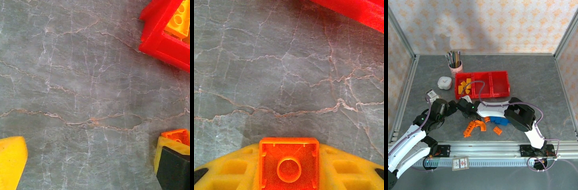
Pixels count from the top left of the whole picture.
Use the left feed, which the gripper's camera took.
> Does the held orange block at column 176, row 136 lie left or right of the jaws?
right
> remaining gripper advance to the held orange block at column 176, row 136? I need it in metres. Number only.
0.10
